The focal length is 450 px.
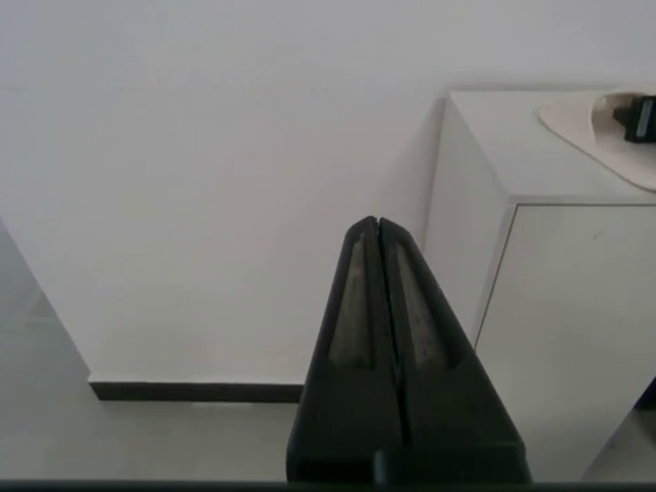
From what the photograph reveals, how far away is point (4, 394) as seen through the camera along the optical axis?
0.926 m

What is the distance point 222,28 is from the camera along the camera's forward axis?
1.564ft

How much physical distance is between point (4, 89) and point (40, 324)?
28.34 inches

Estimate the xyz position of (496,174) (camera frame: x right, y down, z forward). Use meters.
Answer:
(0.136, -0.058, 0.353)

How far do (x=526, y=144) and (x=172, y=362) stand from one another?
2.349 feet

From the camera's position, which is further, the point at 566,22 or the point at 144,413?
the point at 144,413

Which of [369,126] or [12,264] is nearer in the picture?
[369,126]

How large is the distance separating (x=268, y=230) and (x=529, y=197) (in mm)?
385

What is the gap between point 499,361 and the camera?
453 mm

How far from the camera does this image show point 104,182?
59.9 centimetres

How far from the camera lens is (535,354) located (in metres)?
0.444

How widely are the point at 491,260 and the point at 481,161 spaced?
88mm

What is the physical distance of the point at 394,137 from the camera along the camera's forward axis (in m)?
0.541

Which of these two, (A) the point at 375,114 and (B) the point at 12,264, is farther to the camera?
(B) the point at 12,264

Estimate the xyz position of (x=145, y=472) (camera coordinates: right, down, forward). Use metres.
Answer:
(-0.323, 0.401, 0.785)

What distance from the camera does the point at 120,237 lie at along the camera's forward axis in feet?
2.145

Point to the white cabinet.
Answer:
(480, 151)

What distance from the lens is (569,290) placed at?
0.386 meters
